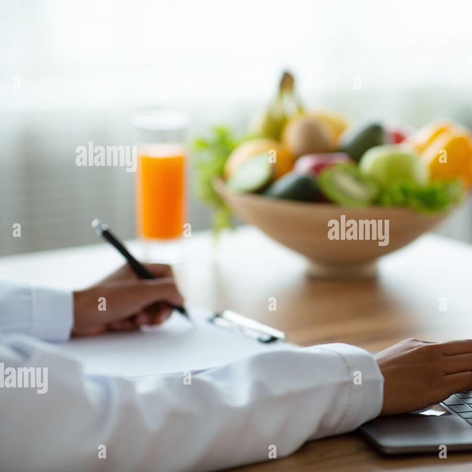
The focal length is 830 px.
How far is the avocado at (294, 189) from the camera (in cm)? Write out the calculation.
Edges: (265, 192), (324, 197)
Actual size ≈ 9.6 cm
Apparent size = √((324 - 265)² + (197 - 192)²) = 59 px
Distance = focal length · actual size / apparent size = 830 · 9.6 / 59 = 135.1 cm
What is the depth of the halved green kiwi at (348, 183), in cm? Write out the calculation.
Edges: (319, 185), (376, 185)
Actual size ≈ 9.2 cm
Apparent size = 376 - 319 = 57 px
Distance = focal length · actual size / apparent size = 830 · 9.2 / 57 = 134.0 cm
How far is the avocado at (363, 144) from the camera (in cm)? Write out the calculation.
Edges: (342, 152), (382, 124)
Actual size ≈ 8.3 cm
Apparent size = √((382 - 342)² + (152 - 124)²) = 49 px
Distance = focal length · actual size / apparent size = 830 · 8.3 / 49 = 140.6 cm
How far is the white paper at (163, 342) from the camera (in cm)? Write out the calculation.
Edges: (67, 350), (283, 334)
Actual size ≈ 26.9 cm
Apparent size = √((283 - 67)² + (350 - 334)²) = 217 px
Distance = focal length · actual size / apparent size = 830 · 26.9 / 217 = 102.9 cm
